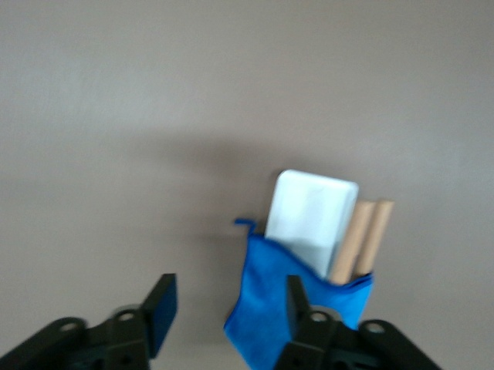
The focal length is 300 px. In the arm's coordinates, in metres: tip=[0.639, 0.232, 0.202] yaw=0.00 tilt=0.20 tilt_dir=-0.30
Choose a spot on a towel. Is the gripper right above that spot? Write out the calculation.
Towel: pixel (270, 316)
Where the gripper would land: (208, 215)
Offset right in the image ≈ 0.061 m
Offset up in the image ≈ -0.108 m
Image right, in the arm's axes = (cos(yaw), sin(yaw)) = (cos(0.00), sin(0.00)) = (1.000, 0.000)
Image up, in the arm's axes = (-sin(yaw), cos(yaw)) = (0.000, 1.000)
Move = offset right * image right + offset up * image up = 0.061 * (1.000, 0.000) + (-0.108) * (0.000, 1.000) = (0.061, -0.108) m
New position = tip + move = (0.639, 0.232) + (0.061, -0.108) = (0.700, 0.124) m
Length of the move = sqrt(0.061^2 + (-0.108)^2) = 0.124 m
Lined up (within 0.02 m)? 0.124 >= 0.02, so no
